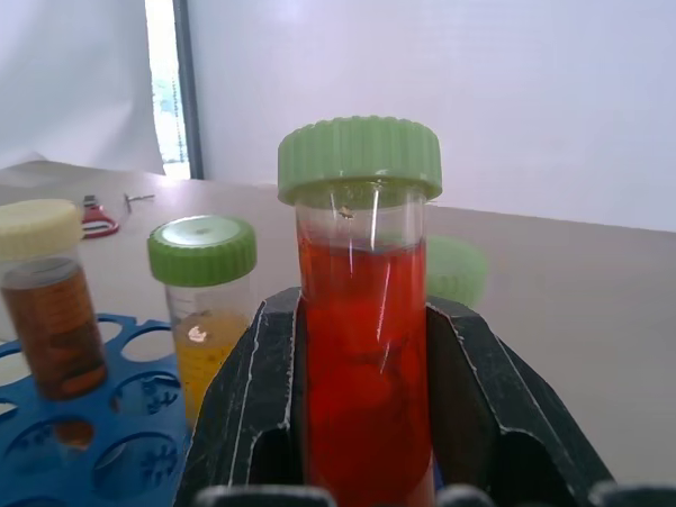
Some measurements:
What's the distance to the point at (129, 398) from the camera position? Use centimeters. Digits only.
18.2
distance camera the point at (155, 387)
Use centimeters. Digits only.
19.1
Of the point at (474, 349) and the point at (41, 216), which lies nearer to the camera?
point at (474, 349)
So is the point at (408, 254) further from the camera than 5.2 cm, would you say? Reply YES or NO.
YES
Does the point at (364, 351) lie farther from the camera than the point at (457, 8)? Reply YES or NO.
NO
Measure the straight-line distance from the point at (474, 349) to the point at (155, 387). Use centimeters. Digits only.
16.3
how far apart the point at (364, 351) and the point at (41, 216)
Use centimeters. Digits only.
14.2
